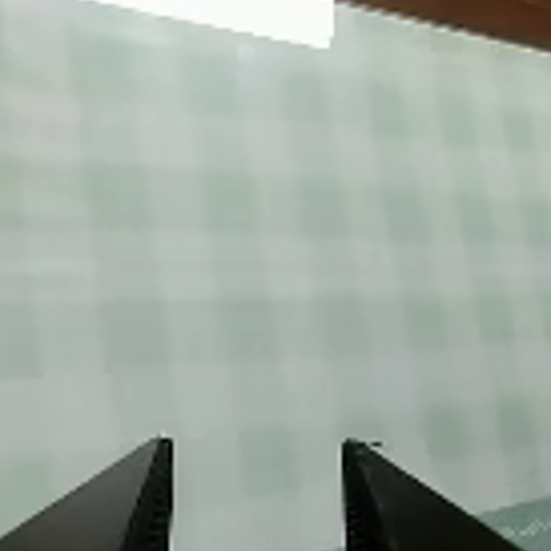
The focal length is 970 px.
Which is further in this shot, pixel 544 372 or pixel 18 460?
pixel 544 372

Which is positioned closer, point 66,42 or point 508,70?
point 66,42

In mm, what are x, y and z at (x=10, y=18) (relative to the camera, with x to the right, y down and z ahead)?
(-140, -136, 516)

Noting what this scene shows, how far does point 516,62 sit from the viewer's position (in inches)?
31.23

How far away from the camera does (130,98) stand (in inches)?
21.72

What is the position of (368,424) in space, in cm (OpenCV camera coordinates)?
(5.8, 9.4, 60.5)

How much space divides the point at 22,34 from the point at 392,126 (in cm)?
27.2

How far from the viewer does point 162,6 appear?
1.909 feet

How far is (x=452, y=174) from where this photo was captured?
0.71 m

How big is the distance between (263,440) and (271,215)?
0.456 feet

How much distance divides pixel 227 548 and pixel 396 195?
0.27 m

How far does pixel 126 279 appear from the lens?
523 millimetres

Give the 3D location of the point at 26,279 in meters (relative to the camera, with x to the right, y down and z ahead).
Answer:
(-0.126, 0.002, 0.488)

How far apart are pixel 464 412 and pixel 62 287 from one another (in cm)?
30.1

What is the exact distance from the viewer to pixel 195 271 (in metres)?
0.55

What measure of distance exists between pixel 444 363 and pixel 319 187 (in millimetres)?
150

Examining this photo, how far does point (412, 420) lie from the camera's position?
0.63 m

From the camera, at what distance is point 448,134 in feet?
2.35

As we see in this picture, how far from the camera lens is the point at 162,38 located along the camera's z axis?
0.58m

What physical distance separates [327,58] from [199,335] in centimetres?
22.8
